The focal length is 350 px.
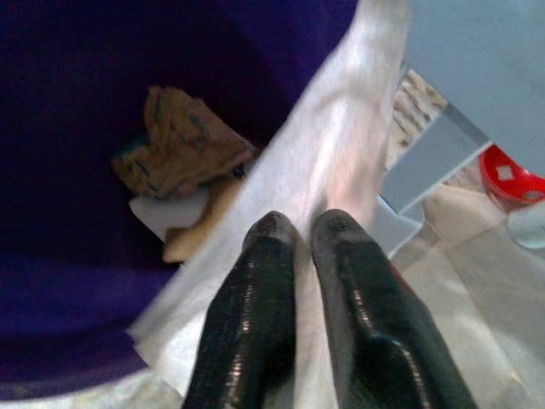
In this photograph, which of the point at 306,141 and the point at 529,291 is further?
the point at 529,291

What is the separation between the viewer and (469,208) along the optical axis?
2.311 feet

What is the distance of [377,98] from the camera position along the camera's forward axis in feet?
0.43

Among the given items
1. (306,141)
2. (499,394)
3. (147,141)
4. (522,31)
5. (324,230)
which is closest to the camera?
(324,230)

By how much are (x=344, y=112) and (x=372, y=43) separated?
3.3cm

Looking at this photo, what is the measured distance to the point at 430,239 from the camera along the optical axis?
2.282 ft

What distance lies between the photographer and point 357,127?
122mm

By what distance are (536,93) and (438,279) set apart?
547 mm

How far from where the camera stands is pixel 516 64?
0.20 m

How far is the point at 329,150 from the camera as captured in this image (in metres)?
0.12

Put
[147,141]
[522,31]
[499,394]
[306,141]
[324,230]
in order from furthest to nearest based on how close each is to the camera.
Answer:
[499,394]
[147,141]
[522,31]
[306,141]
[324,230]

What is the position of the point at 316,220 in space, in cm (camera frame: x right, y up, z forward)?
(1.3, -0.5, 9.8)

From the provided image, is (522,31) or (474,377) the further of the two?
(474,377)

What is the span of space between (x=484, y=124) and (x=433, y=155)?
74 mm

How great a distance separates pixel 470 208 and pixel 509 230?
0.269 ft

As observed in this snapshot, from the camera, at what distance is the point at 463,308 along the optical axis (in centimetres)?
65.6

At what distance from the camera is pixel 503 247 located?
0.68m

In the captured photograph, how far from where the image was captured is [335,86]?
0.13 m

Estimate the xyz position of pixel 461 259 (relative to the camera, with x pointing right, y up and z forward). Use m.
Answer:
(0.378, -0.113, 0.680)

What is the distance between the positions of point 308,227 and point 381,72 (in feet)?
0.24

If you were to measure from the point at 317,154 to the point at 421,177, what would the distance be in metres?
0.27

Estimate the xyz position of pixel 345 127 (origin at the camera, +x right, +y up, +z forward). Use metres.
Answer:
(0.026, 0.026, 0.120)

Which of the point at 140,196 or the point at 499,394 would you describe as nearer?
the point at 140,196
